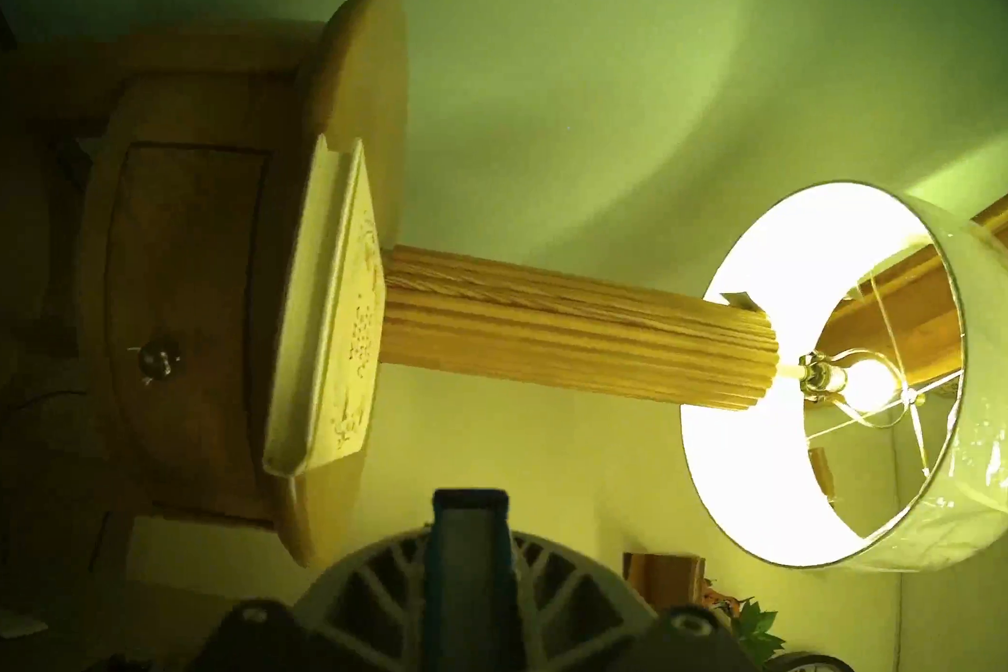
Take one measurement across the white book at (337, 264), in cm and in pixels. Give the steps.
Actual size ≈ 12.7 cm
Endpoints: (312, 468), (352, 148)
Apparent size = √((352 - 312)² + (468 - 148)²) = 322 px
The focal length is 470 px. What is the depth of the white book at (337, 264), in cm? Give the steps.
Distance from the camera = focal length · actual size / apparent size = 470 · 12.7 / 322 = 18.5 cm
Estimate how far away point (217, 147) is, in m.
0.211
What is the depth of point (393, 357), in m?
0.458
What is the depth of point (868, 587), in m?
1.389
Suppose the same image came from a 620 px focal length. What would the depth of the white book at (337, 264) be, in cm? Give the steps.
Distance from the camera = focal length · actual size / apparent size = 620 · 12.7 / 322 = 24.5 cm
